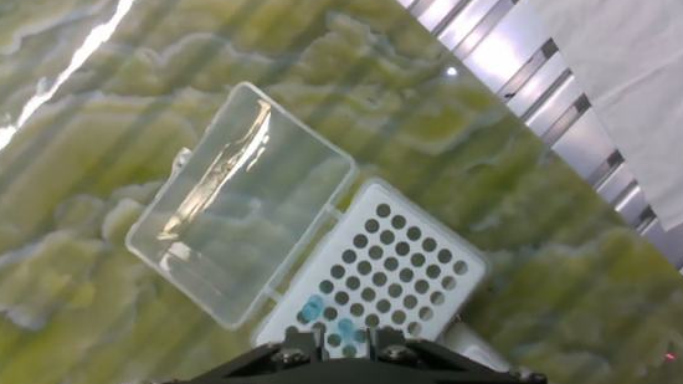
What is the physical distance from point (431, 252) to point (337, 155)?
0.312 ft

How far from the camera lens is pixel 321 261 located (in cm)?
30.8

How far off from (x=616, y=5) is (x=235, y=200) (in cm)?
27.3

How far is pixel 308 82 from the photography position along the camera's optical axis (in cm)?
36.1

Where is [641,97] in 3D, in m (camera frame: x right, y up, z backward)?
(0.191, 0.060, -0.354)

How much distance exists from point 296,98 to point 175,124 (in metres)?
0.08

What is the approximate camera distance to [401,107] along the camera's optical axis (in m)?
0.36

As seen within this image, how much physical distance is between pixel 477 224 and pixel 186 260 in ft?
0.62

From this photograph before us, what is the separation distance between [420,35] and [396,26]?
16 mm

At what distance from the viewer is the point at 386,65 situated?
1.178 ft

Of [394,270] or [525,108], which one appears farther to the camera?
[525,108]

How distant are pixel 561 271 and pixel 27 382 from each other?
0.35m

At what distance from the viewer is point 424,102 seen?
359 mm

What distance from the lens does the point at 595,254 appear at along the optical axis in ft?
1.17

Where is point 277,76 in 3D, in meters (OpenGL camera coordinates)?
(-0.041, 0.075, -0.362)

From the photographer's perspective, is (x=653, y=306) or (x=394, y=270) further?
(x=653, y=306)

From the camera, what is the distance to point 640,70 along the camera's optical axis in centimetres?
35.3

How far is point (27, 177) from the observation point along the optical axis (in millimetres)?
371

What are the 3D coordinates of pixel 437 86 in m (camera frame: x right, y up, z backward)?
(0.062, 0.068, -0.358)

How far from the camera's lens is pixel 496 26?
357mm
